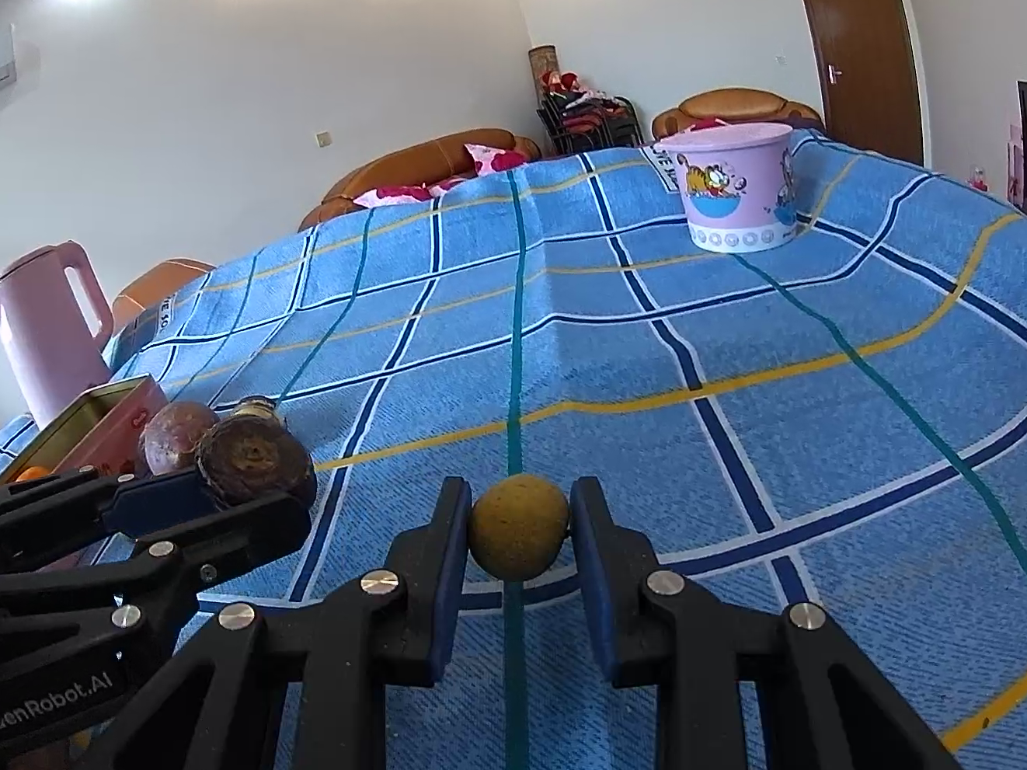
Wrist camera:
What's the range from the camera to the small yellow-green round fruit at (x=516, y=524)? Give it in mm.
105 millimetres
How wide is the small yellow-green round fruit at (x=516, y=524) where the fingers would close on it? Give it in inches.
0.9 inches
